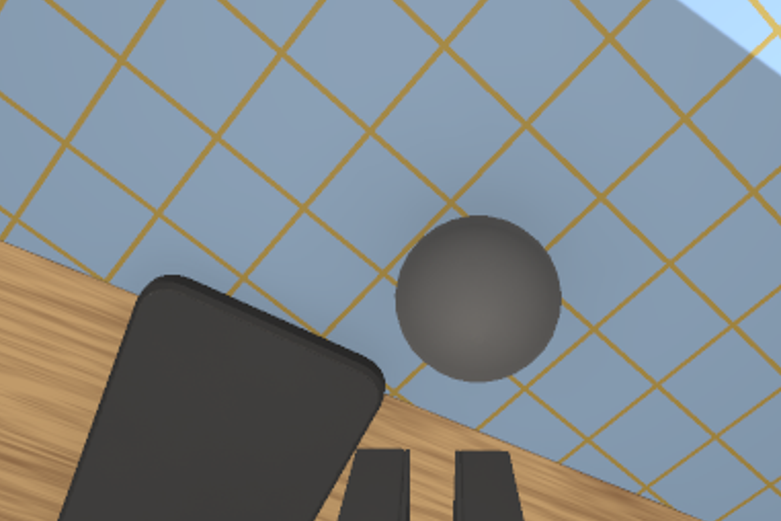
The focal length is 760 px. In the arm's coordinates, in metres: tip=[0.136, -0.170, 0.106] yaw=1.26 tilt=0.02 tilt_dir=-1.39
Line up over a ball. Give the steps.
Ball: at (478, 298)
Where the gripper would land: (442, 297)
Error right in the picture: about 0.009 m
Error up in the picture: about 0.001 m
Picture right, in the arm's axes = (cos(yaw), sin(yaw)) = (cos(1.26), sin(1.26)) = (0.306, 0.952)
Picture up, in the arm's axes = (-sin(yaw), cos(yaw)) = (-0.952, 0.306)
Move = error right * picture right + error up * picture up = 0.009 * (0.306, 0.952) + 0.001 * (-0.952, 0.306) = (0.002, 0.009) m
New position = tip + move = (0.136, -0.170) + (0.002, 0.009) = (0.138, -0.161) m
Distance to move = sqrt(0.002^2 + 0.009^2) = 0.009 m
Lined up before moving (within 0.02 m)? 0.009 < 0.02, so yes
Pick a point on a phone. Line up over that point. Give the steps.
Phone: at (199, 476)
Where the gripper would land: (442, 297)
Error right in the picture: about -0.076 m
Error up in the picture: about -0.081 m
Picture right, in the arm's axes = (cos(yaw), sin(yaw)) = (cos(1.26), sin(1.26)) = (0.306, 0.952)
Picture up, in the arm's axes = (-sin(yaw), cos(yaw)) = (-0.952, 0.306)
Move = error right * picture right + error up * picture up = -0.076 * (0.306, 0.952) + (-0.081) * (-0.952, 0.306) = (0.054, -0.097) m
New position = tip + move = (0.136, -0.170) + (0.054, -0.097) = (0.190, -0.267) m
Distance to move = sqrt(0.054^2 + (-0.097)^2) = 0.111 m
Lined up before moving (within 0.02 m)? 0.111 >= 0.02, so no
